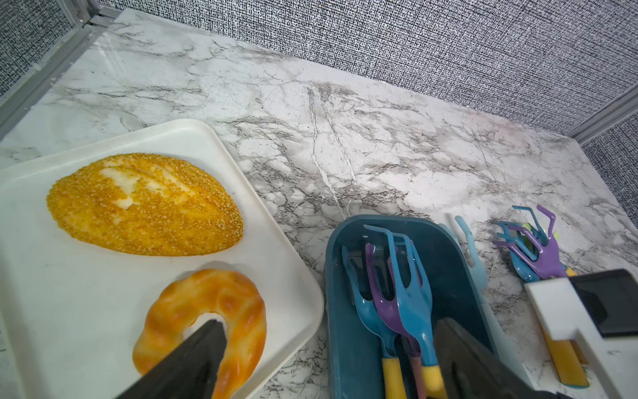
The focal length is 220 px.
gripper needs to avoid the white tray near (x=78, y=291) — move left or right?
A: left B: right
B: right
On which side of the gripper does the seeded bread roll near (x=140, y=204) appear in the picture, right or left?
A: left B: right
A: left
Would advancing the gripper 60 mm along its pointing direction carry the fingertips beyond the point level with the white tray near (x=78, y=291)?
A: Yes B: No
B: No
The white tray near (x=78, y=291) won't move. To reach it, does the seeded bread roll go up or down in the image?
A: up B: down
B: down
